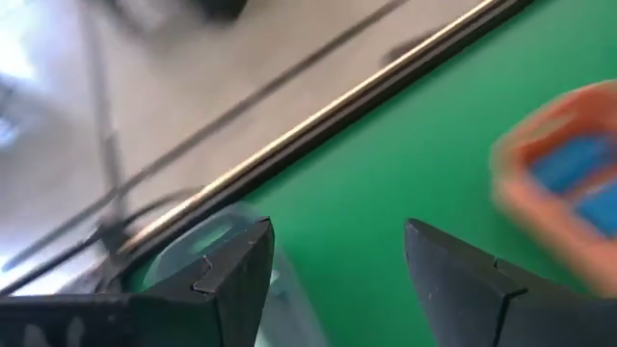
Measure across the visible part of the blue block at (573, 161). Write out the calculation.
Actual size: about 2.8 cm
Edges: (563, 144), (583, 178)
Size in the image = sqrt((583 - 563)^2 + (178 - 144)^2) = 39 px
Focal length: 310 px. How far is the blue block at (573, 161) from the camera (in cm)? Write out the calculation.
Distance = focal length * actual size / size in the image = 310 * 2.8 / 39 = 22.3 cm
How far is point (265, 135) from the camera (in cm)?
151.6
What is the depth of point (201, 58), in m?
2.001
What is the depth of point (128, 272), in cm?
32.0
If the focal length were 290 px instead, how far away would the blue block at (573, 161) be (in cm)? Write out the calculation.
Distance = focal length * actual size / size in the image = 290 * 2.8 / 39 = 20.8 cm
